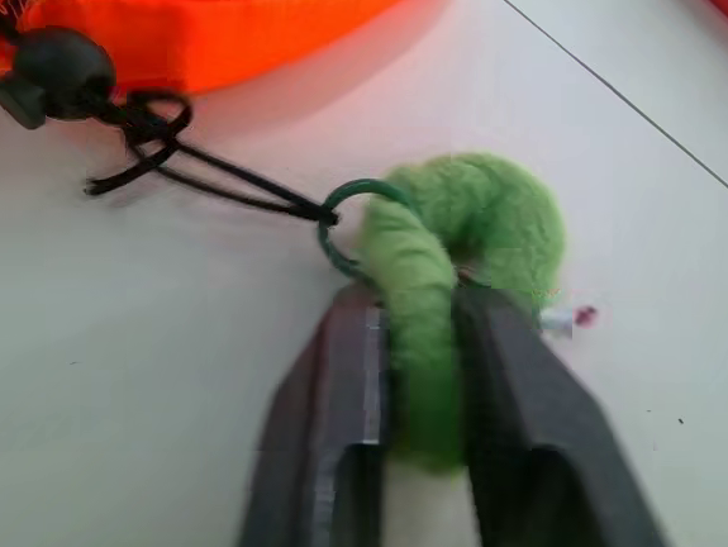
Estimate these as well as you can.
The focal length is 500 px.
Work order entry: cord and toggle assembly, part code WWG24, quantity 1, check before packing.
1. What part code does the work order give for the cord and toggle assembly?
The part code given is WWG24.
2. Estimate the camera's range to the spot at pixel (294, 115). No need to be exact.
14 cm.
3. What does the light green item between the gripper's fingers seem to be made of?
It seems to be made of a soft, fuzzy fabric or yarn-like material.
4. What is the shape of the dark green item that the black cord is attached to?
It is a thin ring, roughly circular.
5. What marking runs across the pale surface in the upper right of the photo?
A thin, dark, straight line runs diagonally across it.
